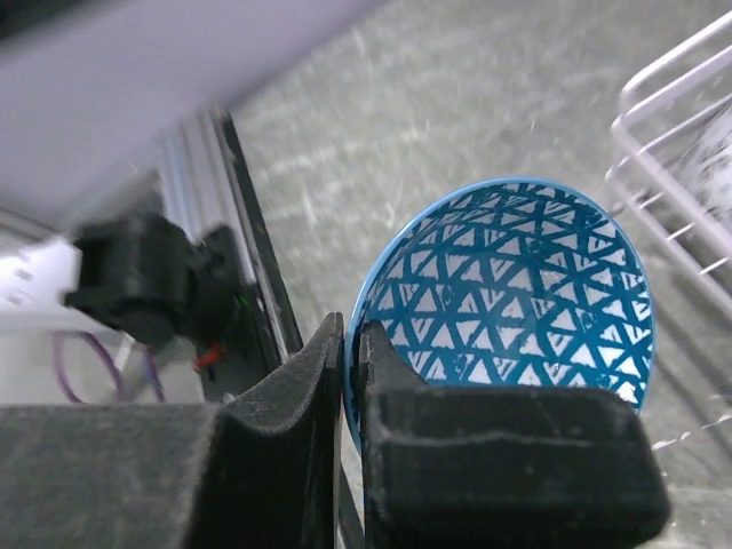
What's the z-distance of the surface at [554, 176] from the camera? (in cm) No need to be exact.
36 cm
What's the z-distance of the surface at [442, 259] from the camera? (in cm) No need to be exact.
18 cm
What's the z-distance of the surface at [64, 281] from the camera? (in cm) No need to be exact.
32 cm
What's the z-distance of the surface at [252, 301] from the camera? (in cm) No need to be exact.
43 cm
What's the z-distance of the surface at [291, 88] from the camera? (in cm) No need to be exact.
53 cm
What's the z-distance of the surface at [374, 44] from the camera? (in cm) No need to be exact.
49 cm
